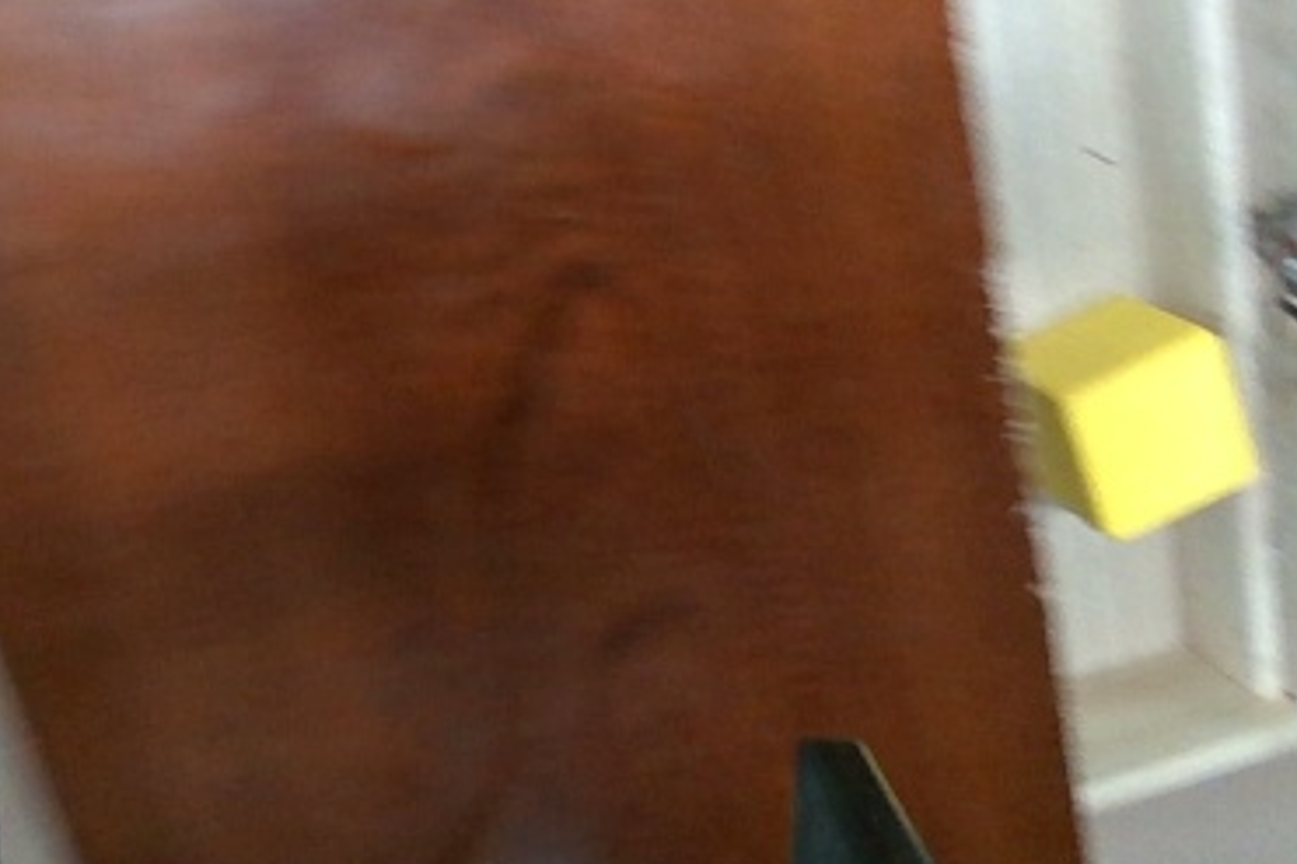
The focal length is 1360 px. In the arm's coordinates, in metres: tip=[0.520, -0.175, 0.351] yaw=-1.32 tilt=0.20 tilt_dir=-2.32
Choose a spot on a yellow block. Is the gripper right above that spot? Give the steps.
Yellow block: at (1137, 397)
Spot straight below the gripper: (361, 360)
Offset right in the image: about 0.223 m
Offset up in the image: about -0.042 m
Image right, in the arm's axes = (cos(yaw), sin(yaw)) = (cos(-1.32), sin(-1.32)) = (0.248, -0.969)
Image up, in the arm's axes = (-sin(yaw), cos(yaw)) = (0.969, 0.248)
Move = offset right * image right + offset up * image up = 0.223 * (0.248, -0.969) + (-0.042) * (0.969, 0.248) = (0.015, -0.227) m
Target = tip + move = (0.520, -0.175) + (0.015, -0.227) = (0.535, -0.402) m
Distance to move = sqrt(0.015^2 + (-0.227)^2) = 0.227 m
Lined up (within 0.02 m)? 0.227 >= 0.02, so no
